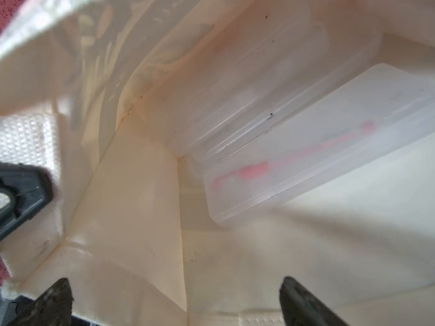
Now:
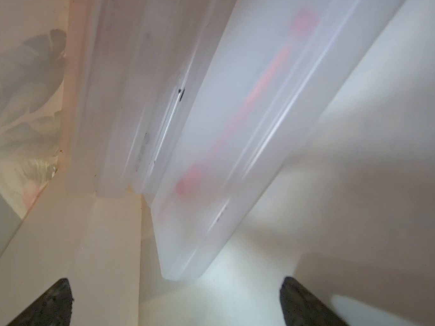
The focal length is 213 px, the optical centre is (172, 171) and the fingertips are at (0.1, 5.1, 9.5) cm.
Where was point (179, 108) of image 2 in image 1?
[267, 120]
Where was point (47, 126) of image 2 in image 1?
[156, 76]
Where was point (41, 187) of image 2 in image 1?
[123, 115]
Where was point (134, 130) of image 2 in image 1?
[223, 119]
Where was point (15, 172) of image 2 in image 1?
[125, 96]
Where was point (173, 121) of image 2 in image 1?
[256, 126]
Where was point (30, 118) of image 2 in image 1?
[159, 66]
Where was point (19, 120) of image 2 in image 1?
[155, 64]
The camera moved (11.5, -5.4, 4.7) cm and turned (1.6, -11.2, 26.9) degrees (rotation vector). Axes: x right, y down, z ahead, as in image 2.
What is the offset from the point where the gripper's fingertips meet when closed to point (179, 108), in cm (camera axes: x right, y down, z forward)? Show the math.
In image 1: (267, 120)
Lens distortion: small
Without the rotation = (267, 120) rotated by (-1.6, 11.2, -26.9) degrees = (283, 70)
Shift in x = 283 - 179 = 104 px
Pixels from centre = 283 - 172 = 111 px
Depth = (focal length · move right - pixels from centre · move ahead) / shift = (213 · 11.5 - 111 · 4.7) / 104 = (2449.5 - 521.7) / 104 = 1927.8 / 104 = 18.5 cm
Right of the camera ≈ 0.6 cm
Down from the camera ≈ -5.1 cm
From the fingertips = (right, down, depth) - fingertips = (0.6, -5.1, 18.5) - (0.1, 5.1, 9.5) = (0.5, -10.2, 9.0) cm
If I closed now, would that point be between the fingertips? no
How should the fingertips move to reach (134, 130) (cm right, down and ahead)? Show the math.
In image 1: (223, 119)
Lens distortion: small
Without the rotation = (223, 119) rotated by (-1.6, 11.2, -26.9) degrees = (237, 94)
Shift in x = 237 - 134 = 103 px
Pixels from centre = 237 - 172 = 65 px
Depth = (focal length · move right - pixels from centre · move ahead) / shift = (213 · 11.5 - 65 · 4.7) / 103 = (2449.5 - 305.5) / 103 = 2144 / 103 = 20.8 cm
Right of the camera ≈ -3.7 cm
Down from the camera ≈ -3.8 cm
From the fingertips = (right, down, depth) - fingertips = (-3.7, -3.8, 20.8) - (0.1, 5.1, 9.5) = (-3.8, -8.9, 11.3) cm
If I closed now, would that point be between the fingertips? no
